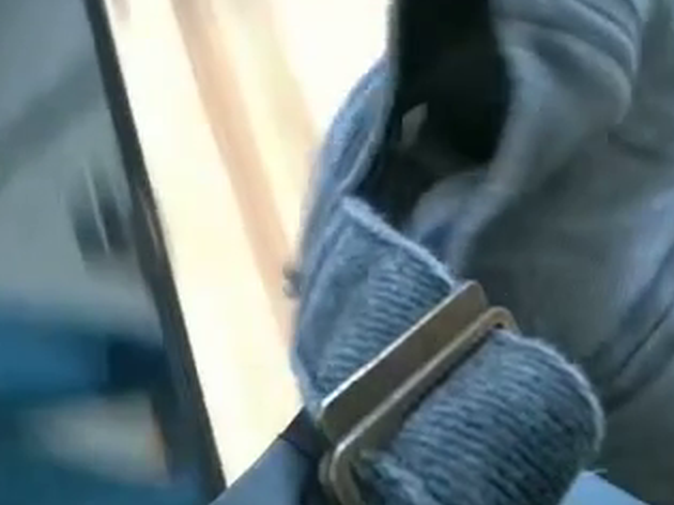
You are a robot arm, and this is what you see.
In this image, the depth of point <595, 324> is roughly 15.0 cm.
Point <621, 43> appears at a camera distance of 13.1 cm.
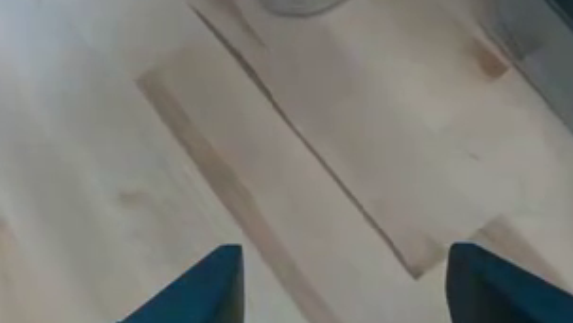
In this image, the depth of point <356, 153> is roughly 26.7 cm.
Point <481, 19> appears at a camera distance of 27.2 cm.
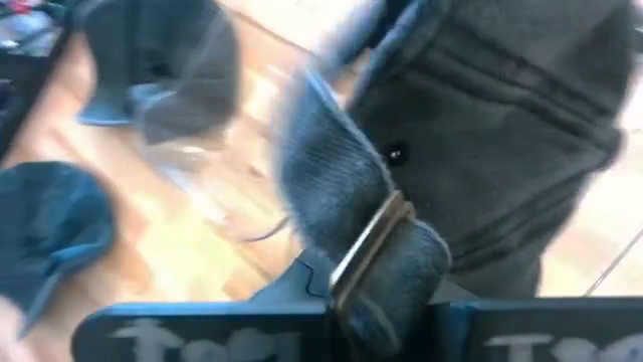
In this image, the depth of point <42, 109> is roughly 48.4 cm.
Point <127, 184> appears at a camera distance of 42.3 cm.
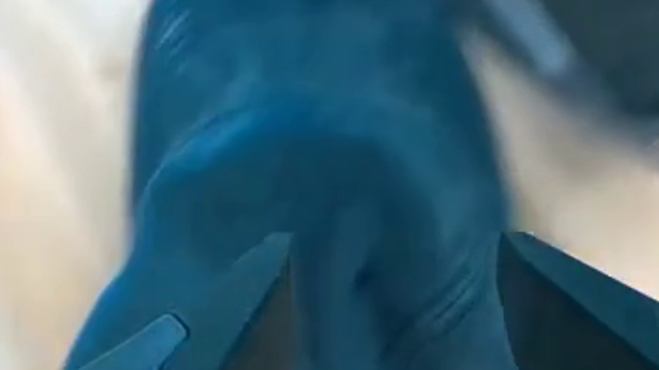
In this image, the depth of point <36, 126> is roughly 29.2 cm.
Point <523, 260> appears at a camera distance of 9.6 cm.
